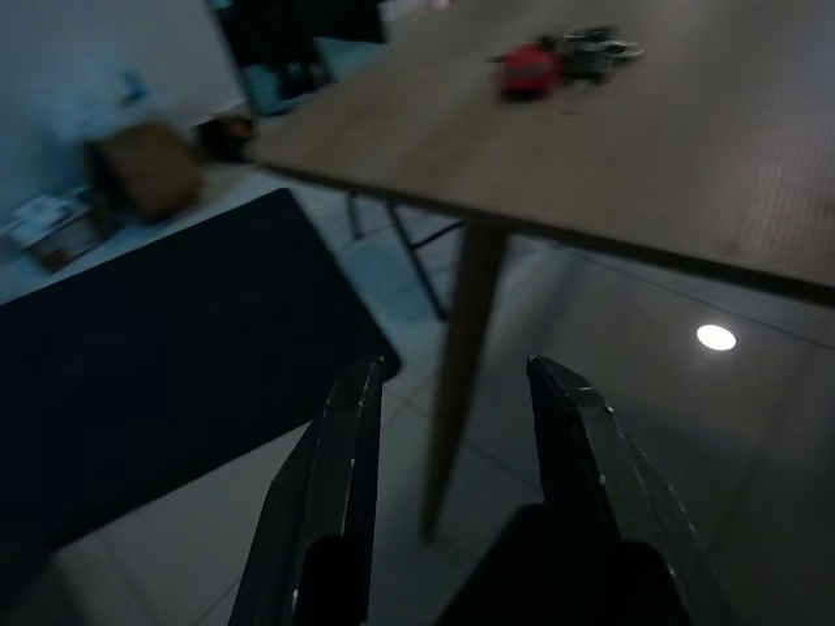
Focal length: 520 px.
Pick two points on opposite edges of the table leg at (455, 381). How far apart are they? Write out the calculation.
Physical size: about 3.8 cm
Edge pixels: (439, 379), (474, 385)
Apparent size = sqrt((474 - 439)^2 + (385 - 379)^2) = 36 px
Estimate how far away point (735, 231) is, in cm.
20.7
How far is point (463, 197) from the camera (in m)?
0.25
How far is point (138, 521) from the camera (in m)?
0.94
